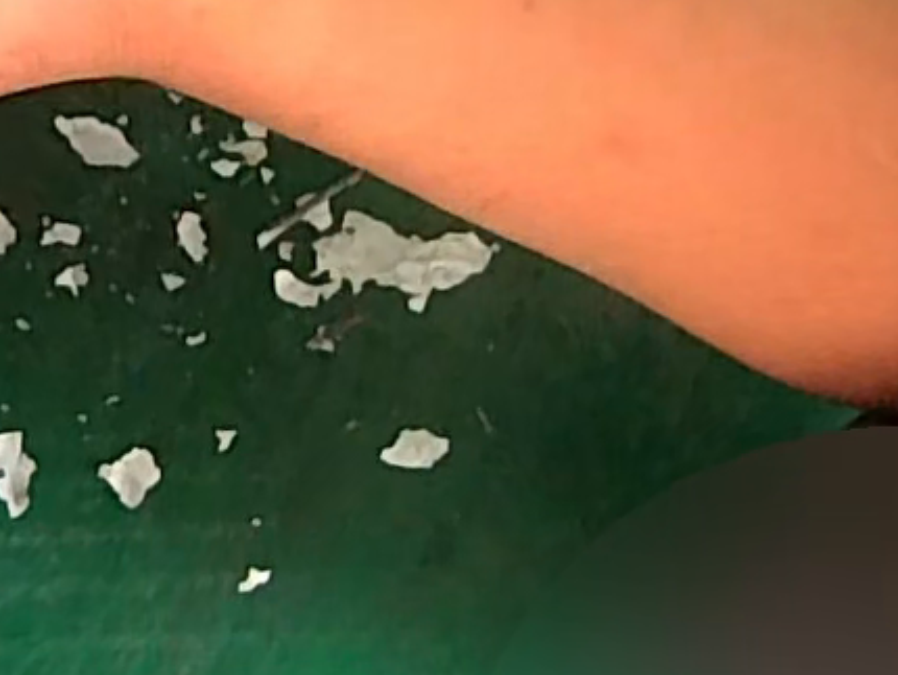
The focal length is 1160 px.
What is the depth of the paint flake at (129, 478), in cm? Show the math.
Edges: (104, 463), (140, 506)
Real span ≈ 3.3 cm
Span in the image = √((140 − 104)² + (506 − 463)²) = 56 px
Depth = focal length × real span ÷ span in the image = 1160 × 3.3 ÷ 56 = 68.4 cm
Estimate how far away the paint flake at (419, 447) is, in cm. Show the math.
Edges: (381, 450), (450, 450)
Real span ≈ 4.0 cm
Span in the image = 450 − 381 = 69 px
Depth = focal length × real span ÷ span in the image = 1160 × 4.0 ÷ 69 = 67.2 cm
